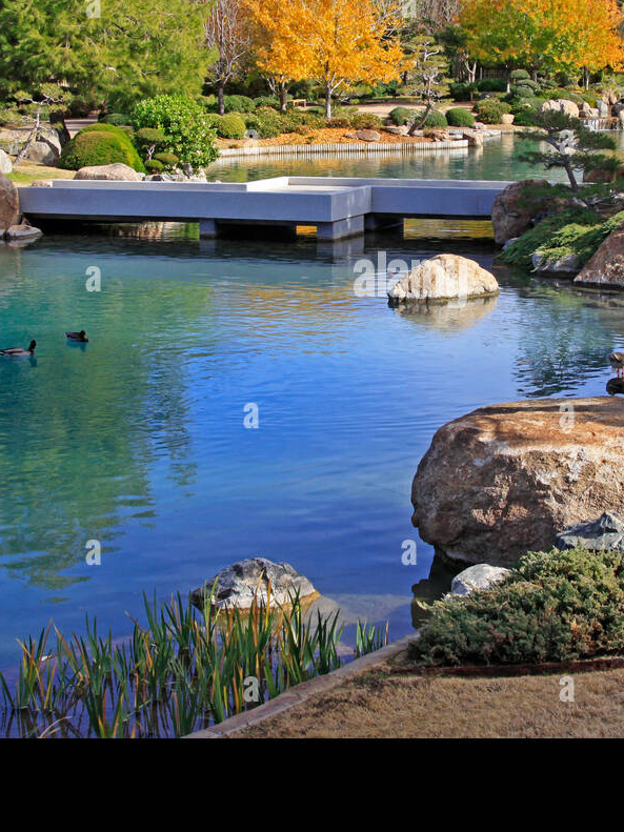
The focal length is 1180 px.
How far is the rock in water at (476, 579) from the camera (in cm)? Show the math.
Edges: (450, 586), (509, 571)
Real span ≈ 35.2 cm
Apparent span = √((509 - 450)² + (586 - 571)²) = 61 px
Depth = focal length · real span / apparent span = 1180 · 35.2 / 61 = 680.9 cm
